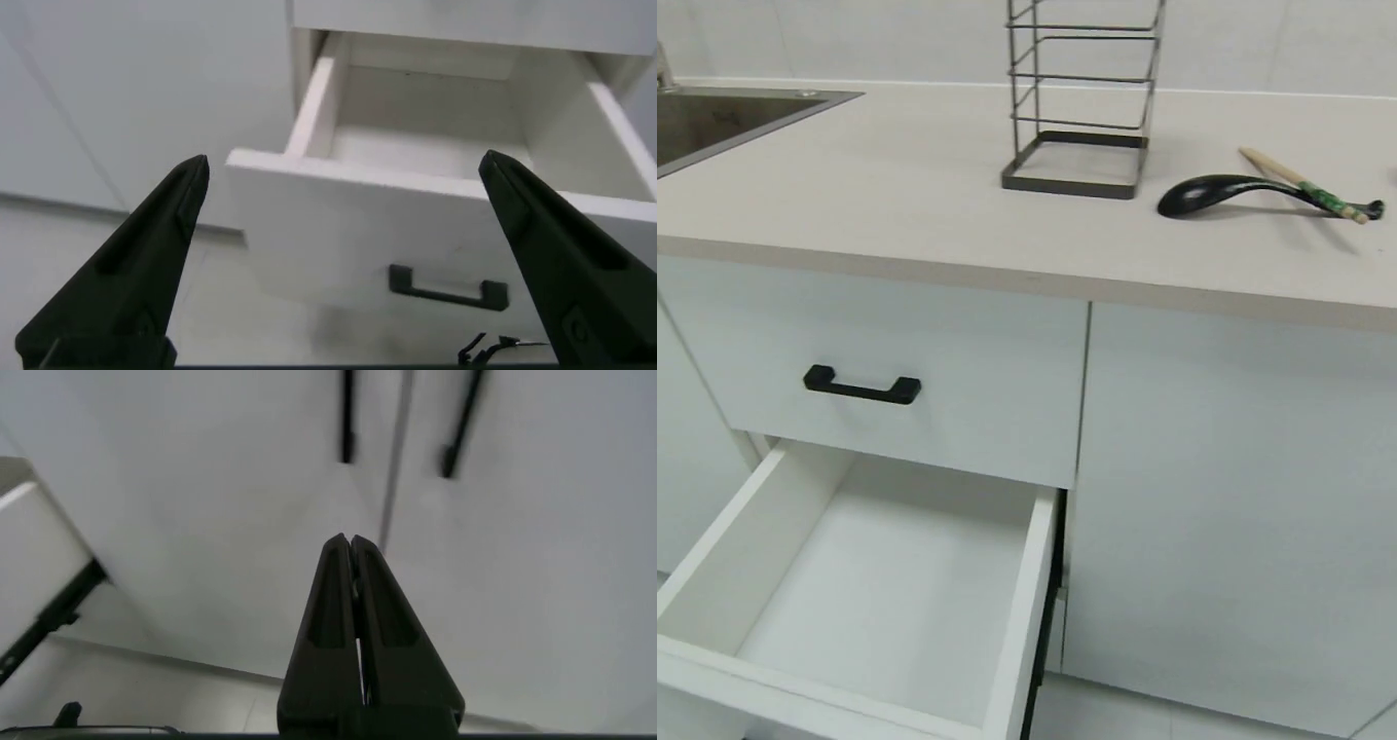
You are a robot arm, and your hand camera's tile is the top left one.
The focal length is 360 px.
Question: Which sits in front relative to the camera, the white pulled-out drawer @ <333, 216> or the point at <115, 64>?
A: the white pulled-out drawer @ <333, 216> B: the point at <115, 64>
Answer: A: the white pulled-out drawer @ <333, 216>

Question: Looking at this photo, what's the depth of the point at <236, 36>?
A: 803 millimetres B: 423 millimetres
Answer: B: 423 millimetres

Question: Is the point at <463, 104> less than 380 millimetres out from the lens?
A: No B: Yes
Answer: A: No

Question: Please report the distance between the lens and the point at <23, 188>.
A: 154 millimetres B: 743 millimetres C: 338 millimetres
Answer: B: 743 millimetres

Question: For this image, is the camera closer to the point at <599, 204> or not, when compared with the point at <80, 38>?
A: Yes B: No
Answer: A: Yes

Question: How far does the camera sit from the point at <626, 229>?
A: 627 millimetres B: 396 millimetres C: 249 millimetres D: 157 millimetres
Answer: C: 249 millimetres

Question: If I drew a straight line from the white pulled-out drawer @ <333, 216> to the point at <23, 188>, how long would it be?
A: 1700 millimetres B: 795 millimetres
Answer: B: 795 millimetres

